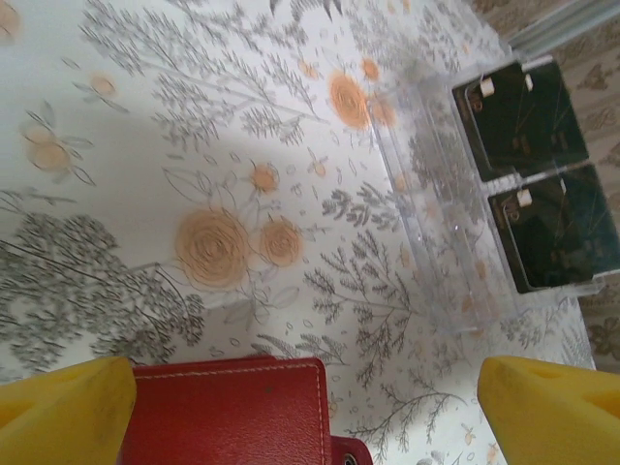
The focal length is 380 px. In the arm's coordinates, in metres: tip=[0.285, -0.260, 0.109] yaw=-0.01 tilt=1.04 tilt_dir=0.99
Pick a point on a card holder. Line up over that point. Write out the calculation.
Card holder: pixel (228, 412)
Going straight down, the gripper lands at: (199, 373)
Offset right in the picture ~ 0.010 m
Offset up in the picture ~ -0.013 m
Picture right, in the arm's axes = (cos(yaw), sin(yaw)) = (cos(-0.01), sin(-0.01)) = (1.000, -0.010)
Picture up, in the arm's axes = (-sin(yaw), cos(yaw)) = (0.010, 1.000)
Move = offset right * picture right + offset up * picture up = 0.010 * (1.000, -0.010) + (-0.013) * (0.010, 1.000) = (0.010, -0.013) m
Target = tip + move = (0.285, -0.260) + (0.010, -0.013) = (0.295, -0.273) m
Length of the move = sqrt(0.010**2 + (-0.013)**2) = 0.016 m
Lined up before the move (within 0.02 m)? 0.016 < 0.02, so yes
